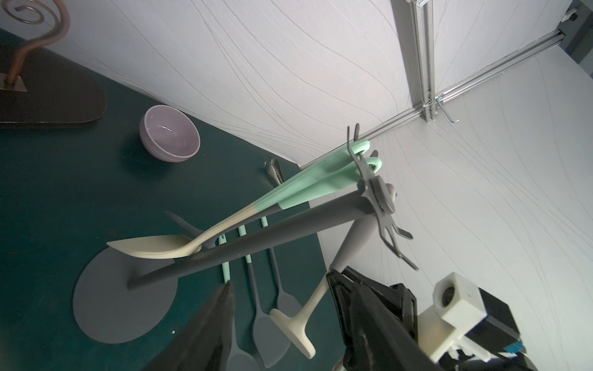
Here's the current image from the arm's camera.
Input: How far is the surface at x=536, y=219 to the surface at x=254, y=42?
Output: Close to 88.2 cm.
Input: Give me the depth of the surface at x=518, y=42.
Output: About 63.5 cm.
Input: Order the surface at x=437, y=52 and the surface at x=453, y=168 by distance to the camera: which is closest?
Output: The surface at x=437, y=52, it seems.
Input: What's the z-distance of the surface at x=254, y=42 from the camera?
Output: Looks like 44.7 cm.
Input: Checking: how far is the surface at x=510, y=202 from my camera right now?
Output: Somewhere near 62.9 cm.
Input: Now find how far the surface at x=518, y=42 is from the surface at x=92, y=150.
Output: Straight line: 112.8 cm.
